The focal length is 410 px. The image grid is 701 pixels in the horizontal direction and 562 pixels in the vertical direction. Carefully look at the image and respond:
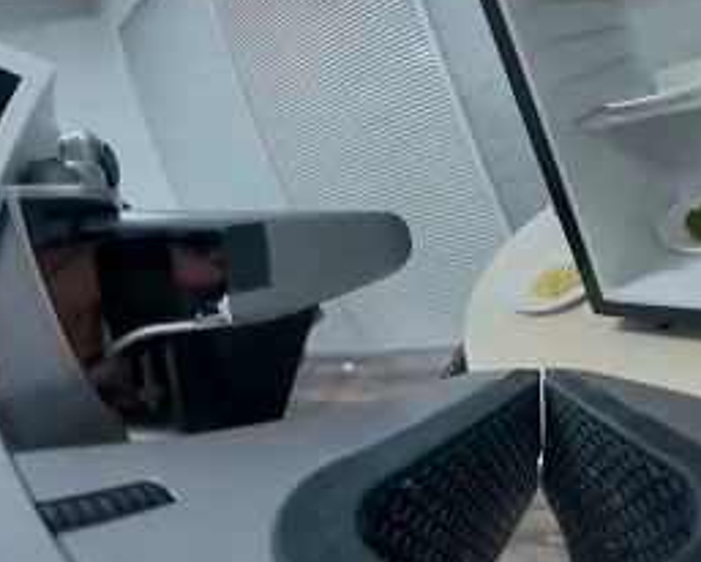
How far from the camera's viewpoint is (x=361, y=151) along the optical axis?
5.688ft

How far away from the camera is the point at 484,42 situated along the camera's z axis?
117.6 centimetres

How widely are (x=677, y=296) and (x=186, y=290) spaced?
0.361m

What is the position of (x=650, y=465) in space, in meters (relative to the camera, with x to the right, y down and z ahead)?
(0.050, 0.038, 0.062)

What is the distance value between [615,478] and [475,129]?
4.762 ft

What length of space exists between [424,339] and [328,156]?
971 mm

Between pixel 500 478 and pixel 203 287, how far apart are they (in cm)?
9.4

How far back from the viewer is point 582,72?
1.024 ft

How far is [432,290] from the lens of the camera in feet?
6.147

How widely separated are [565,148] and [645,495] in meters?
0.325

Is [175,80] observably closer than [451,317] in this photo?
No

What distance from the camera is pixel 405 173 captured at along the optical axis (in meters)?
1.644

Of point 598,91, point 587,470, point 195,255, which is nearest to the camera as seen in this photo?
point 587,470

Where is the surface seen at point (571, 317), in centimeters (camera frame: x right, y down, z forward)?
(25.0, 5.4, 44.5)

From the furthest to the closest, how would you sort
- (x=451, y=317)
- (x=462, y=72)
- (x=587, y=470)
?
(x=451, y=317) > (x=462, y=72) > (x=587, y=470)

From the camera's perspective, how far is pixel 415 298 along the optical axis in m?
1.959

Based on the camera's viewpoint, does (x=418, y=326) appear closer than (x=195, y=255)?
No

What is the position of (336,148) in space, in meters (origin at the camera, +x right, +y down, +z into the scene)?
(-0.080, -0.562, 1.813)

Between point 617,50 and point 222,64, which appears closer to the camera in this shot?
point 617,50

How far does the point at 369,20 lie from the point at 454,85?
1.442 feet

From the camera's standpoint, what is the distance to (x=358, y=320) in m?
2.298

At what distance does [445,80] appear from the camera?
4.379 feet

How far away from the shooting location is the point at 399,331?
2.150 meters
